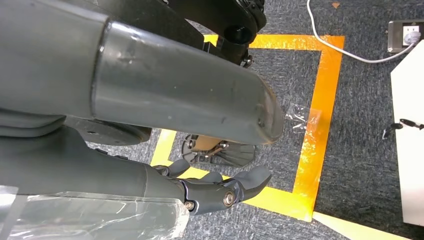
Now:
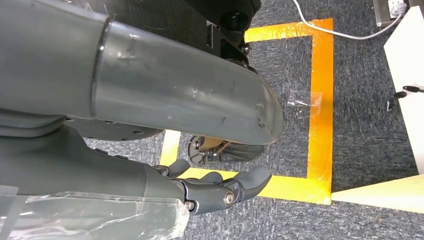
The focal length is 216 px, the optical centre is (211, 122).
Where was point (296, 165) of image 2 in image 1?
[284, 178]
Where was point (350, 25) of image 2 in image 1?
[361, 46]
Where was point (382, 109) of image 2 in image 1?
[377, 137]
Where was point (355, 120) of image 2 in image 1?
[349, 143]
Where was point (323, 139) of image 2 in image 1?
[314, 157]
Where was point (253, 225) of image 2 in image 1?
[233, 230]
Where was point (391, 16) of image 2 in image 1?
[404, 43]
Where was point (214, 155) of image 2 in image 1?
[206, 156]
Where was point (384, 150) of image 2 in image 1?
[372, 177]
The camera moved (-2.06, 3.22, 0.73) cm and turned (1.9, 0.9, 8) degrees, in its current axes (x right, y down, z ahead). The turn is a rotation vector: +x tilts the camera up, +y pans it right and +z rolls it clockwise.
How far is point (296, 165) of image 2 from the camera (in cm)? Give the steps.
Match in image 1: (284, 178)
Lens distortion: small
Corrected for the turn = (284, 178) rotated by (-1.9, -0.9, -8) degrees = (288, 175)
Parallax in y = 175 - 165 = 10 px
Pixels from centre = 175 - 122 = 53 px
Depth = (focal length * move down - pixels from centre * move ahead) / parallax = (216 * 3.22 - 53 * 0.73) / 10 = (695.52 - 38.69) / 10 = 656.83 / 10 = 65.7 cm
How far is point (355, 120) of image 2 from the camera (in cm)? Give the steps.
Match in image 1: (349, 143)
Lens distortion: small
Corrected for the turn = (349, 143) rotated by (-1.9, -0.9, -8) degrees = (347, 131)
Parallax in y = 131 - 120 = 11 px
Pixels from centre = 131 - 122 = 9 px
Depth = (focal length * move down - pixels from centre * move ahead) / parallax = (216 * 3.22 - 9 * 0.73) / 11 = (695.52 - 6.57) / 11 = 688.95 / 11 = 62.6 cm
